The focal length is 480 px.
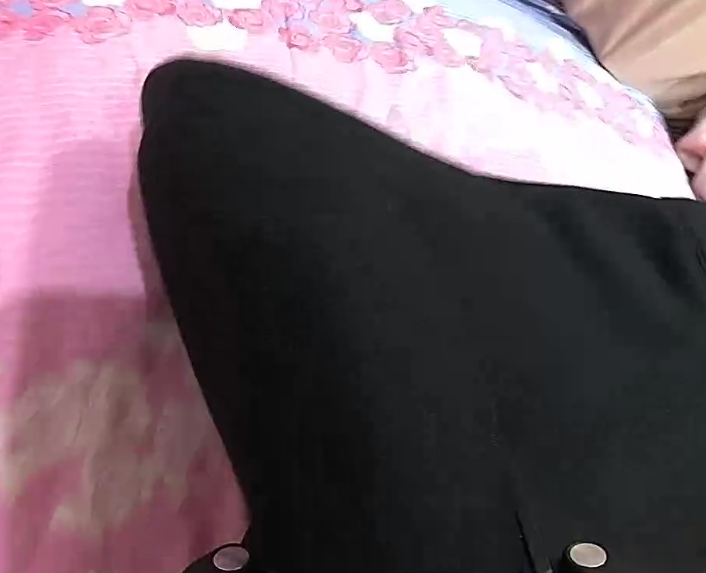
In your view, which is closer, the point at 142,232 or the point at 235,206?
the point at 235,206

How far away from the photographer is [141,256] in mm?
168

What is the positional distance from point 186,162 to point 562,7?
1.742 feet

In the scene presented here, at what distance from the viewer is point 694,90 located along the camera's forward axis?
504 mm

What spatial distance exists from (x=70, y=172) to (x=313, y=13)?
0.21 meters

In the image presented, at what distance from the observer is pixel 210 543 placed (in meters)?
0.13

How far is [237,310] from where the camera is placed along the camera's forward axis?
0.12m

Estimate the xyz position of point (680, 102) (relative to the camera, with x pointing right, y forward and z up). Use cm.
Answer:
(45.2, 53.3, 28.4)

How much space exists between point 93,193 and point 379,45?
223 millimetres

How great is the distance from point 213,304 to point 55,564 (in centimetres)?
9.5

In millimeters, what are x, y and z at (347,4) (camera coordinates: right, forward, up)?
(-10, 320, 216)

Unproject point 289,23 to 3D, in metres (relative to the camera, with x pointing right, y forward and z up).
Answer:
(-0.045, 0.279, 0.173)

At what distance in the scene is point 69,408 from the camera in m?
0.13

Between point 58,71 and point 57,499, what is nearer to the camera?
point 57,499

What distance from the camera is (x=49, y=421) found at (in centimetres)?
12.7

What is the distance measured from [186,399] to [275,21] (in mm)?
242

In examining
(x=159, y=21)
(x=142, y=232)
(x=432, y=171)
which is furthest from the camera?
(x=159, y=21)

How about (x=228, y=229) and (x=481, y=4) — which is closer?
(x=228, y=229)

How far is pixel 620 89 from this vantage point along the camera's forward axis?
1.652ft

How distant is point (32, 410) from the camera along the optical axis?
126mm

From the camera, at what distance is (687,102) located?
529 millimetres

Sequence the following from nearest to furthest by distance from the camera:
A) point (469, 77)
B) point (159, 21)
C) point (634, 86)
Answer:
1. point (159, 21)
2. point (469, 77)
3. point (634, 86)

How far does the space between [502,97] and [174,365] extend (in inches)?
12.46
